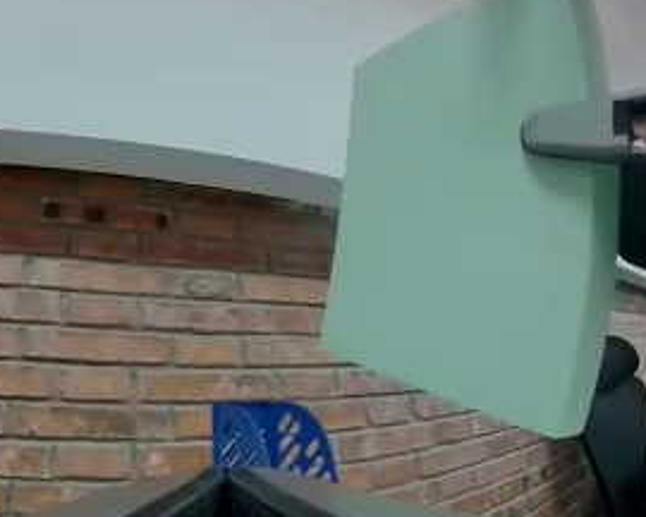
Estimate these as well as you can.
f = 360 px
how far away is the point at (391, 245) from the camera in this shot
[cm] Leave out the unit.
31.5
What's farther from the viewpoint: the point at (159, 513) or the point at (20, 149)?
point at (20, 149)
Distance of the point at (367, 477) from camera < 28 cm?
no
